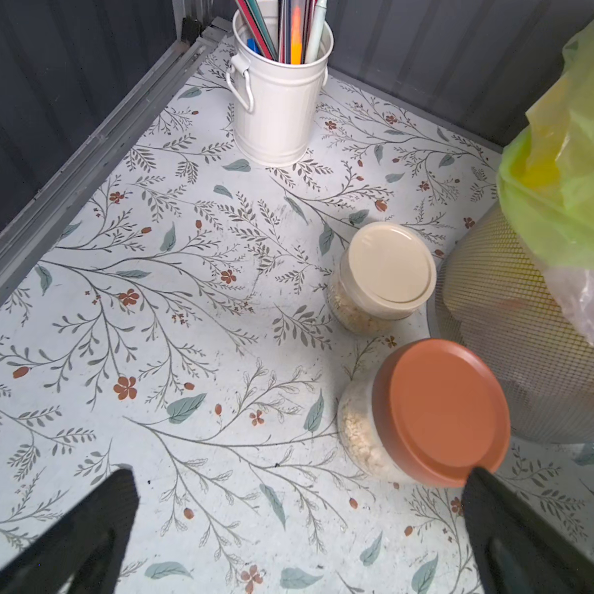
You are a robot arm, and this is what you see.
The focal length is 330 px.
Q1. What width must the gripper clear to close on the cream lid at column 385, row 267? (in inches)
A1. 3.0

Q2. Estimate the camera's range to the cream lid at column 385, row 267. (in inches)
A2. 10.9

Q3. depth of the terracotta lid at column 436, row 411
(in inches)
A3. 7.8

